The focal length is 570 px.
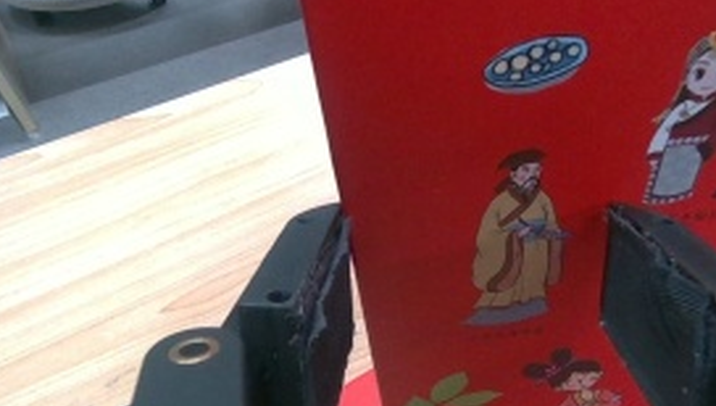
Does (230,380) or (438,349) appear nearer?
(230,380)

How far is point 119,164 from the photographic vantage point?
39.0 centimetres

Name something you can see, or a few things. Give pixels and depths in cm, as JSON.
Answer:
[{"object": "cover", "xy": [675, 59], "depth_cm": 7.7}]

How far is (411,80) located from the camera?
0.078 meters

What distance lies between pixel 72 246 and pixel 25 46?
1.679 meters

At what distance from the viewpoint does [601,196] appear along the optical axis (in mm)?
91

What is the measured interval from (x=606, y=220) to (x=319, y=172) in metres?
0.282

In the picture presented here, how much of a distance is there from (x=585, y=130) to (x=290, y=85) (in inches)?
14.76

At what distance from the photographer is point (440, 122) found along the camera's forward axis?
0.270ft

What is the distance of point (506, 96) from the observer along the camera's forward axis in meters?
0.080

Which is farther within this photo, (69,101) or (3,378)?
(69,101)

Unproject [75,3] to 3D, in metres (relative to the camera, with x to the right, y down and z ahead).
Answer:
(-0.796, -0.564, 1.711)

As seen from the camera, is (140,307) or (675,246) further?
(140,307)

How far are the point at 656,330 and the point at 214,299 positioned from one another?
259 mm

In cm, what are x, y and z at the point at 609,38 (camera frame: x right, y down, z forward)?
(3.5, -2.3, 7.5)

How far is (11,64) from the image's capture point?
158.1 centimetres

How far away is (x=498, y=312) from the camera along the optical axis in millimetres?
106

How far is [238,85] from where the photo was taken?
44.6cm
